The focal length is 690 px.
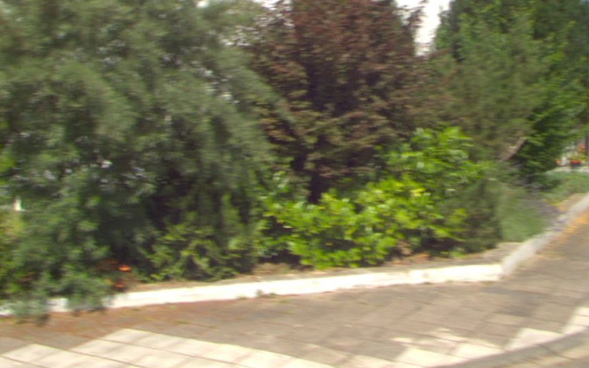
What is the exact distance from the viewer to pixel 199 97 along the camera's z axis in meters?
5.50

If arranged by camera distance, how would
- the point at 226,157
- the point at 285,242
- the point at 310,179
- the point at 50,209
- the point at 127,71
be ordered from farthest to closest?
the point at 310,179, the point at 285,242, the point at 226,157, the point at 50,209, the point at 127,71

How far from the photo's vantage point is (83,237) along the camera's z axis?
5.81 m

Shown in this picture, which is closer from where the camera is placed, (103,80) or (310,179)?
(103,80)

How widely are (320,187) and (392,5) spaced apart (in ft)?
7.11

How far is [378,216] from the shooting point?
7265 millimetres

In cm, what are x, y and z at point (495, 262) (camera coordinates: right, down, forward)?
(214, 80, 727)

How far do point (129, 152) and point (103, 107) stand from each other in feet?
2.51

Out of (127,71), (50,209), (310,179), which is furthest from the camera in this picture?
(310,179)

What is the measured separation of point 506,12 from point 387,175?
550 cm

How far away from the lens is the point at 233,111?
18.5 ft

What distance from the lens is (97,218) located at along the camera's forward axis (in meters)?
5.84

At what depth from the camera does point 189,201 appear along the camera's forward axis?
6476 mm

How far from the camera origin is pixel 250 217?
7.07 metres

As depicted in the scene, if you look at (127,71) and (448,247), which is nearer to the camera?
(127,71)

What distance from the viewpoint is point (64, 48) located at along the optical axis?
5.64 meters

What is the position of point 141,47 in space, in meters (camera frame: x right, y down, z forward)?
(-1.22, -1.06, 5.52)

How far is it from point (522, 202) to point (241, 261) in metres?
4.34

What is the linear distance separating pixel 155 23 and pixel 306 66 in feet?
6.39

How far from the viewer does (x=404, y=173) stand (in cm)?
766

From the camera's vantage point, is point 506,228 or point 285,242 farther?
point 506,228

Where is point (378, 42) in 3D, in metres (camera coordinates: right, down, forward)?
(0.92, -1.48, 7.38)

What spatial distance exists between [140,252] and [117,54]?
1.76 meters
